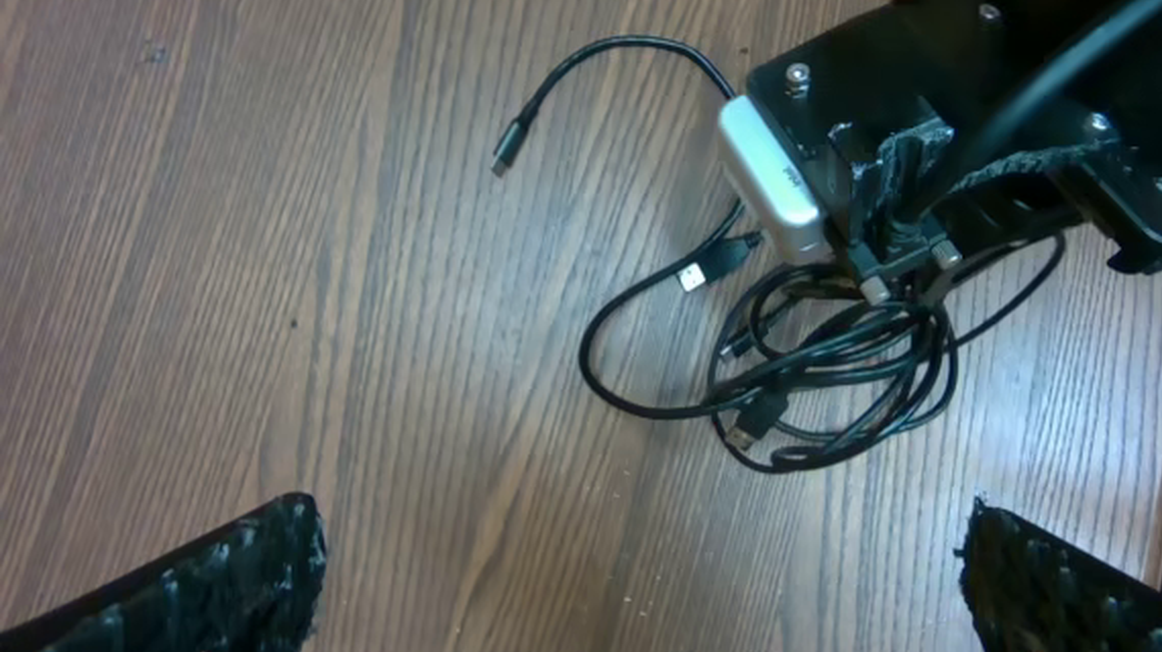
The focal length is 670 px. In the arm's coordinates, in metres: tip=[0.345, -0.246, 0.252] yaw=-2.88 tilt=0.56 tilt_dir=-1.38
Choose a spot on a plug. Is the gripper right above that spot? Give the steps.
Plug: at (726, 255)
Where the gripper would land: (629, 412)
Error right in the image ≈ 0.052 m
Error up in the image ≈ 0.085 m
Image right, in the arm's axes = (cos(yaw), sin(yaw)) = (cos(-2.88), sin(-2.88)) = (-0.966, -0.259)
Image up, in the arm's axes = (-sin(yaw), cos(yaw)) = (0.259, -0.966)
Move = error right × image right + error up × image up = 0.052 × (-0.966, -0.259) + 0.085 × (0.259, -0.966) = (-0.028, -0.096) m
Goal = tip + move = (0.345, -0.246) + (-0.028, -0.096) = (0.317, -0.342) m
Length of the move = √((-0.028)² + (-0.096)²) = 0.100 m
Lined up (within 0.02 m)? 0.100 ≥ 0.02, so no
